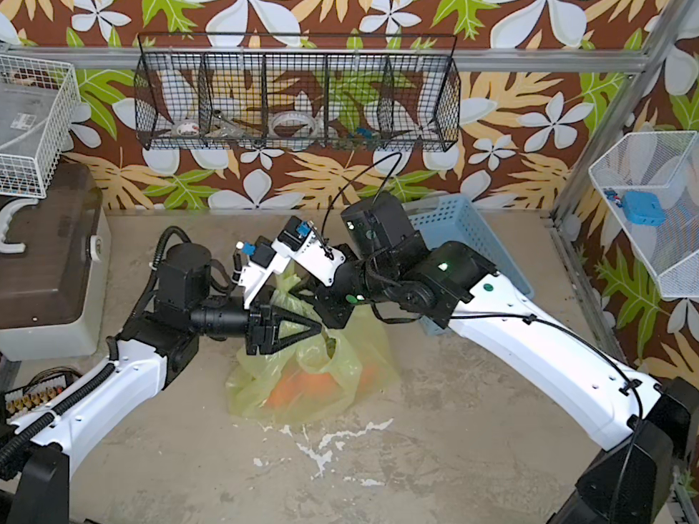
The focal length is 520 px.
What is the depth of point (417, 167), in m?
1.162
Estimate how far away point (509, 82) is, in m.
1.005
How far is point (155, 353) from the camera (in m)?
0.598
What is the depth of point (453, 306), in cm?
52.4
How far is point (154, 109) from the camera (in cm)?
100.9
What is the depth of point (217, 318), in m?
0.687
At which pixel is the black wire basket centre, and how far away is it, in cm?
(267, 91), 98.7 cm
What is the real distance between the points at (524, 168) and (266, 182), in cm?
57.7
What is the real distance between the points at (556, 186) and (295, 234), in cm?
85.2
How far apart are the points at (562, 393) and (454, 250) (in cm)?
17.3
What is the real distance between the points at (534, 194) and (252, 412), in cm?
84.7
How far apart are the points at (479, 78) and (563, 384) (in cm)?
71.4
